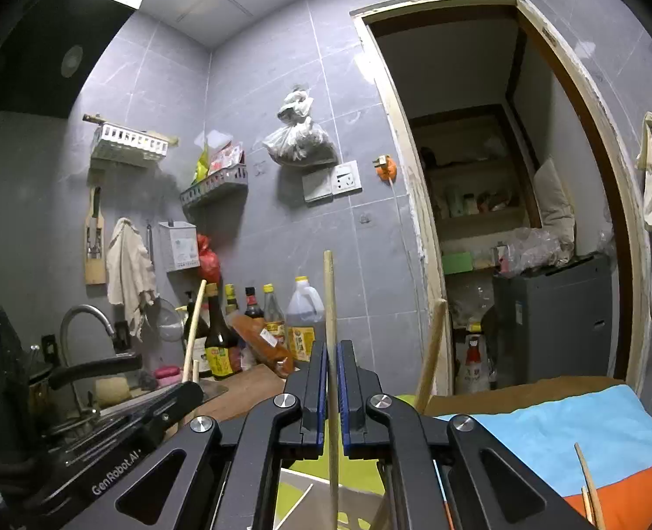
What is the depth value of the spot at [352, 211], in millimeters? approximately 715 millimeters
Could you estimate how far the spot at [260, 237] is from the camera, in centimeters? approximately 84.2 centimeters
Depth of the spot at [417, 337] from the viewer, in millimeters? approximately 649 millimeters
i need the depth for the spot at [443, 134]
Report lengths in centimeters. approximately 175.4 centimeters
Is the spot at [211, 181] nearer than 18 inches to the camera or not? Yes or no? no
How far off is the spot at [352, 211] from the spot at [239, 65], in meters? approximately 0.912 meters
